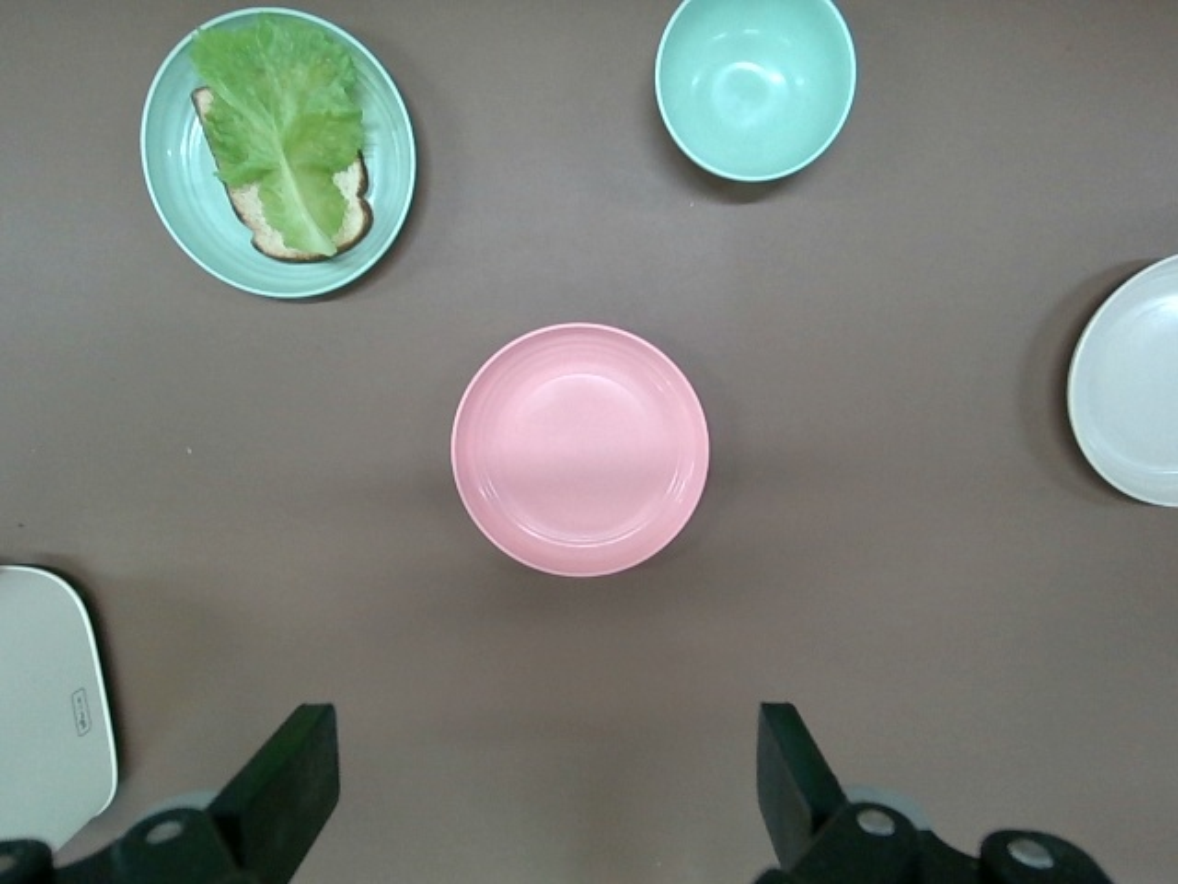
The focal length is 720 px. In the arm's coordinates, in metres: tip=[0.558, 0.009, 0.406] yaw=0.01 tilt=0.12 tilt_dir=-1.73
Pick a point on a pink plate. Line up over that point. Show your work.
Pink plate: pixel (578, 446)
Spot straight below the gripper: (591, 424)
Gap right in the picture ≈ -0.010 m
Gap up in the picture ≈ -0.018 m
Picture right, in the arm's axes = (cos(yaw), sin(yaw)) = (cos(0.01), sin(0.01)) = (1.000, 0.010)
Picture up, in the arm's axes = (-sin(yaw), cos(yaw)) = (-0.010, 1.000)
Move = gap right × picture right + gap up × picture up = -0.010 × (1.000, 0.010) + (-0.018) × (-0.010, 1.000) = (-0.010, -0.018) m
Target = tip + move = (0.558, 0.009) + (-0.010, -0.018) = (0.548, -0.009) m
Distance to move = √((-0.010)² + (-0.018)²) = 0.021 m
Already lined up (within 0.02 m)? 0.021 ≥ 0.02, so no
